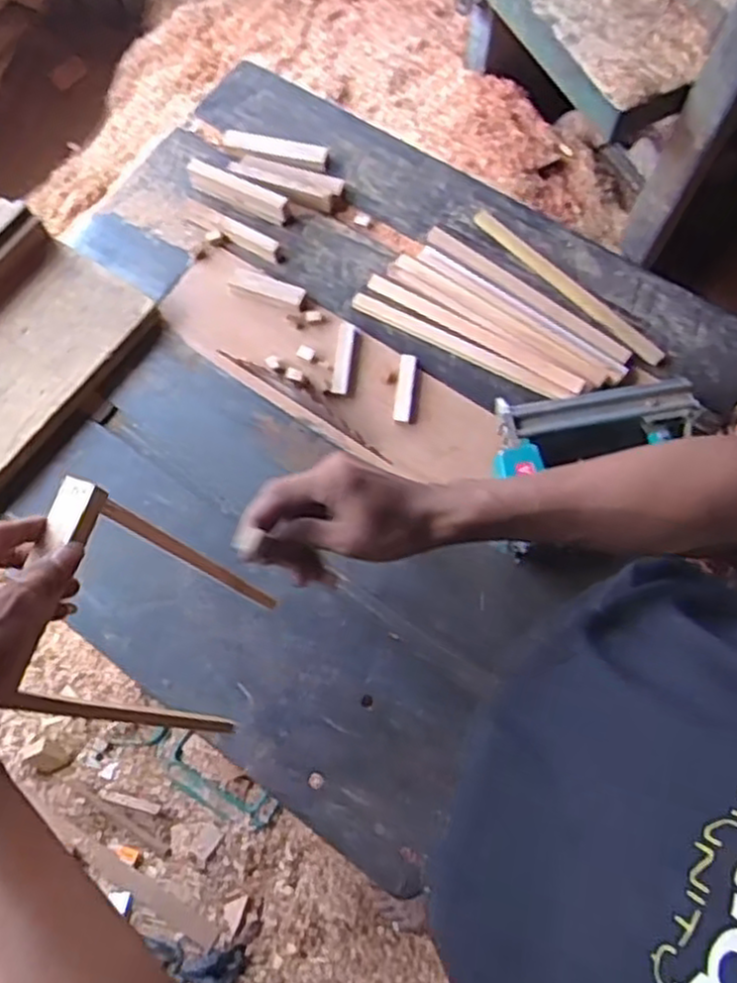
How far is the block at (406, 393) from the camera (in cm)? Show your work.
Opposite edges: (409, 354), (401, 423)
True span ≈ 7.7 cm
Span in the image = √((409 − 401)² + (423 − 354)²) = 69 px
Focal length ≈ 730 px
Distance from the camera = focal length × true span ÷ span in the image = 730 × 7.7 ÷ 69 = 81.5 cm
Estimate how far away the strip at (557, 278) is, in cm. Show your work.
Opposite edges: (475, 213), (662, 363)
True span ≈ 27.7 cm
Span in the image = √((662 − 475)² + (363 − 213)²) = 240 px
Distance from the camera = focal length × true span ÷ span in the image = 730 × 27.7 ÷ 240 = 84.3 cm
